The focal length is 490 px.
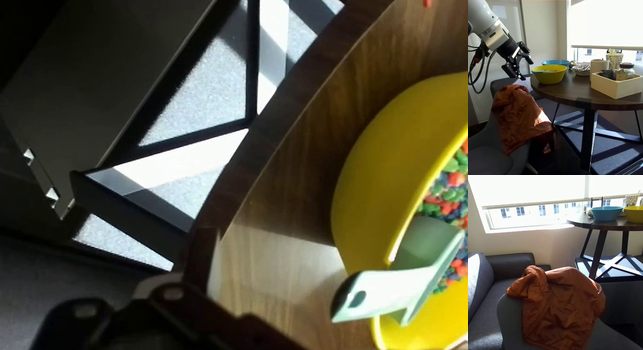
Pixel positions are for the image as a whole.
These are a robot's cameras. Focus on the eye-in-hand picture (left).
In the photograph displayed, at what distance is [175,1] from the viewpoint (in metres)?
0.726

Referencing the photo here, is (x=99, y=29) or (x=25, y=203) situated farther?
(x=25, y=203)

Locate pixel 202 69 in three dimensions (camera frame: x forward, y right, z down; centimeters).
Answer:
(66.3, -4.2, -14.2)

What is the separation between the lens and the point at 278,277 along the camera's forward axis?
0.274 metres

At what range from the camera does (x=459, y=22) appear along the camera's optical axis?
0.843 ft

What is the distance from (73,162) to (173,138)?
0.543ft

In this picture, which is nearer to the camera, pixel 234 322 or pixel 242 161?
pixel 234 322

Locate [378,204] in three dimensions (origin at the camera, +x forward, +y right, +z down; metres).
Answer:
(0.222, 0.067, 0.014)

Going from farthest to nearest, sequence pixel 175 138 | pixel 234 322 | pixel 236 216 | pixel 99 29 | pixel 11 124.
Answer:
pixel 11 124, pixel 99 29, pixel 175 138, pixel 236 216, pixel 234 322

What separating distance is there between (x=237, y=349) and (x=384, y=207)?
5.83 inches

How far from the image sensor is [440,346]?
28.5 centimetres

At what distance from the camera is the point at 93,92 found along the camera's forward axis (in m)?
0.793

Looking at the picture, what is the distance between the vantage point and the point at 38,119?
0.910m

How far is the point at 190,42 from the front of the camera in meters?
0.663

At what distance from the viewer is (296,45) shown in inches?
27.94

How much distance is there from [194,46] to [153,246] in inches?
10.67

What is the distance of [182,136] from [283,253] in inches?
17.51
